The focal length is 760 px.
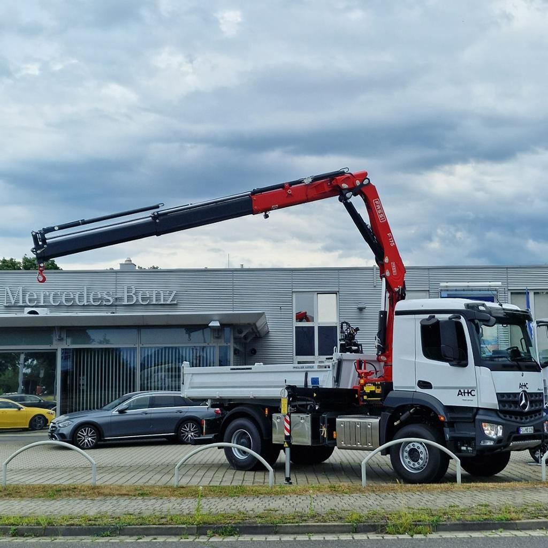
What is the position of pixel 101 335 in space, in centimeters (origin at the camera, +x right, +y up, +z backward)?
(-605, -215, -2656)

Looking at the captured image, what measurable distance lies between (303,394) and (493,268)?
18776 mm

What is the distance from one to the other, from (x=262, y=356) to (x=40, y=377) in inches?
333

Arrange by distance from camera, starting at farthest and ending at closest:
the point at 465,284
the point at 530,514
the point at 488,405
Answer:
the point at 465,284, the point at 488,405, the point at 530,514

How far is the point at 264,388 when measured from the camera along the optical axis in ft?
47.4

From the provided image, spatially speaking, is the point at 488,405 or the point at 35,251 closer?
the point at 488,405

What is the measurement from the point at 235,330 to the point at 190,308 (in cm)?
369

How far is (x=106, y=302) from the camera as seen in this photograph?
29938 mm

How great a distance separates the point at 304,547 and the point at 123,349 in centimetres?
1931

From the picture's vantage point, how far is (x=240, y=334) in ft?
89.5

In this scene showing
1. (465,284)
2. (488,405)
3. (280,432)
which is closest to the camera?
(488,405)

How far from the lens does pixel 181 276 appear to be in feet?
99.1

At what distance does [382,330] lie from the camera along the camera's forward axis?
1452cm

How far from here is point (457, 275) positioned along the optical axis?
100 ft

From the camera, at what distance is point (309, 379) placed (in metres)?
14.1

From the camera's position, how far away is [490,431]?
458 inches

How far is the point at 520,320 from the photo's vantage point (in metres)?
12.9

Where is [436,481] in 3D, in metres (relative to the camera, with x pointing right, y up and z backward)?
(2.55, -3.25, -11.86)

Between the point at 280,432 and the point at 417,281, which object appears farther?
the point at 417,281

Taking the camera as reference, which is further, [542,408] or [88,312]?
[88,312]

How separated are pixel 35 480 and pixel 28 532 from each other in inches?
185

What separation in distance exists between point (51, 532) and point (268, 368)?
6.30 m

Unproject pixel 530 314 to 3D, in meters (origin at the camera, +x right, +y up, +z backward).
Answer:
(4.50, -0.71, -13.31)
